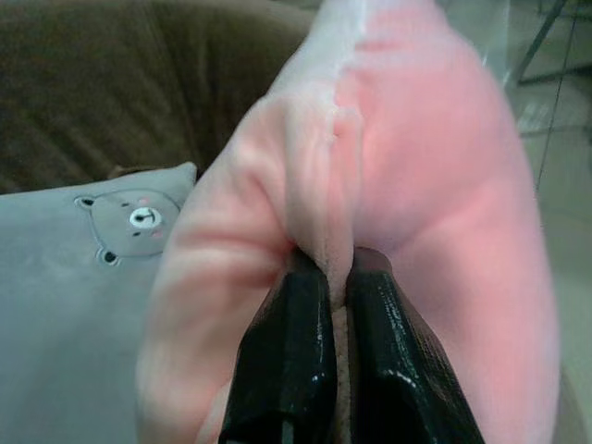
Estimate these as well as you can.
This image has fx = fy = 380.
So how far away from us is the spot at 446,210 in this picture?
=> 113 mm.
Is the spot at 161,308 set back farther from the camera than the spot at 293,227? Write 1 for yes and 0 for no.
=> 1
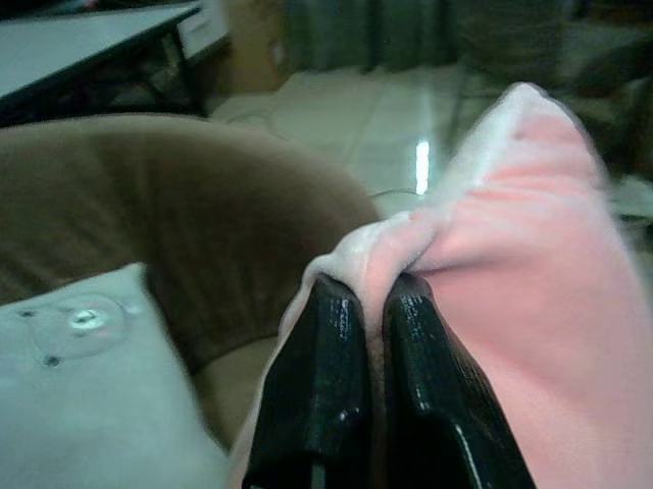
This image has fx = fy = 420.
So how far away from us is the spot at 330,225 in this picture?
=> 533 mm.
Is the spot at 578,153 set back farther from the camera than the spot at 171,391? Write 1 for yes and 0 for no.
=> 0
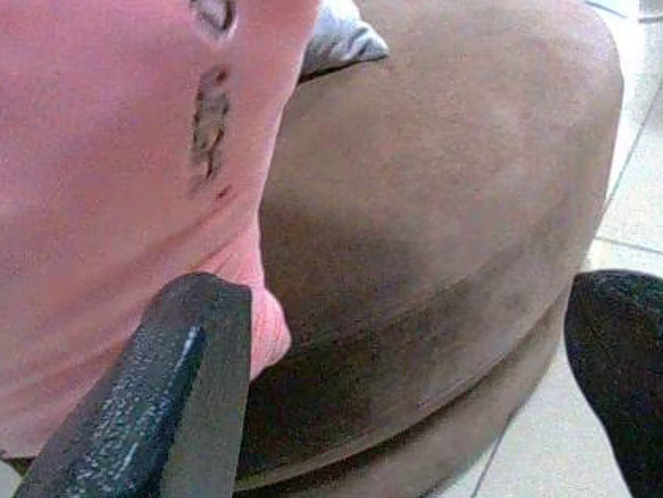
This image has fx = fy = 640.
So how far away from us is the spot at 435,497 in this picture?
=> 690 mm.
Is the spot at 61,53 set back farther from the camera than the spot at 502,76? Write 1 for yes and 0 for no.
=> 0
